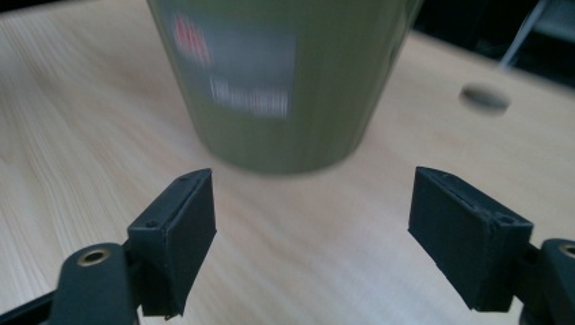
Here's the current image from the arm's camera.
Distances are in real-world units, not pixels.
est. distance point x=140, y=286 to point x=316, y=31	5.2 in
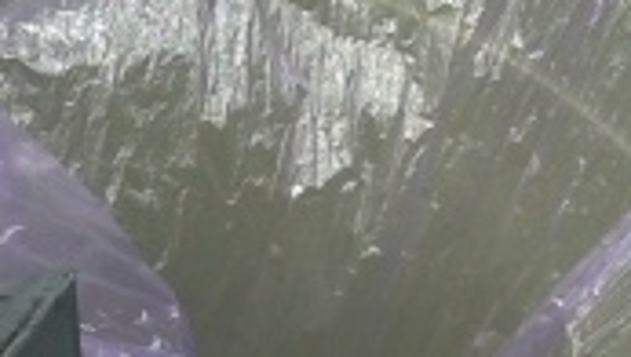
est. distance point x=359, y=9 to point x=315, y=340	2.9 in
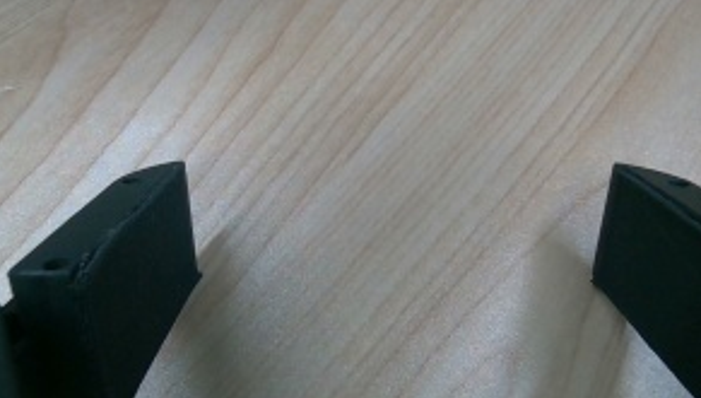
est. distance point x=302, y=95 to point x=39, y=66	2.5 in
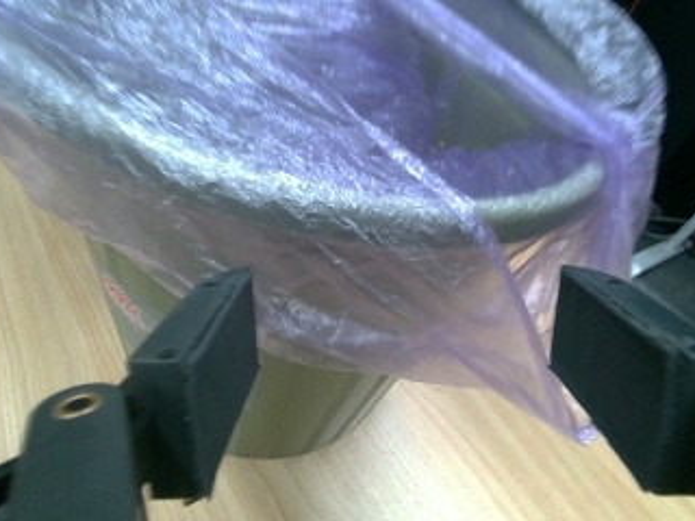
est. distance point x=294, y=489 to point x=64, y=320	6.5 in
